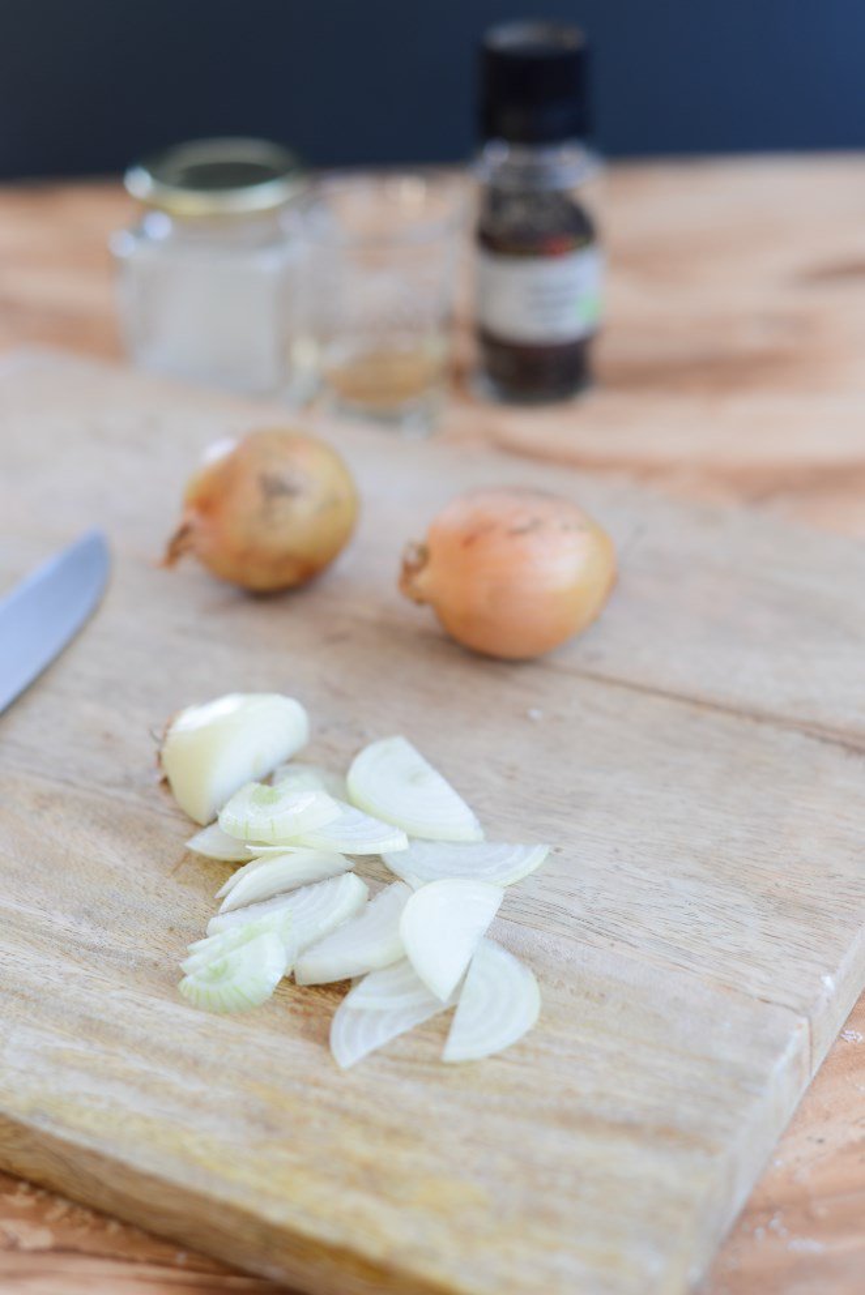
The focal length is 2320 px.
deeper of the clear glass tumbler and the spot at [276, 800]	clear glass tumbler
the gold metal jar lid depth (cm)	92
the small dark glass bottle at [536, 216] → the glass jar at [213, 266] length (cm)	13
